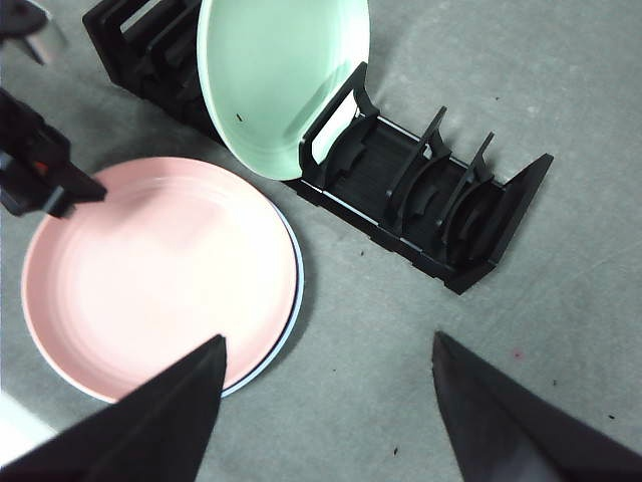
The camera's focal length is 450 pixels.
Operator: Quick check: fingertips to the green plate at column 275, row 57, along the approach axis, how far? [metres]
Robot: 0.301 m
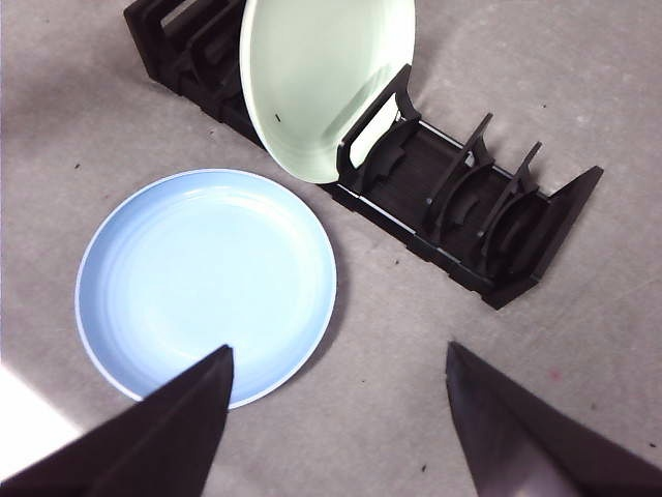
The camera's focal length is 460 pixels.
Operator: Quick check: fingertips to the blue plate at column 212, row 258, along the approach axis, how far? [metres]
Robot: 0.262 m
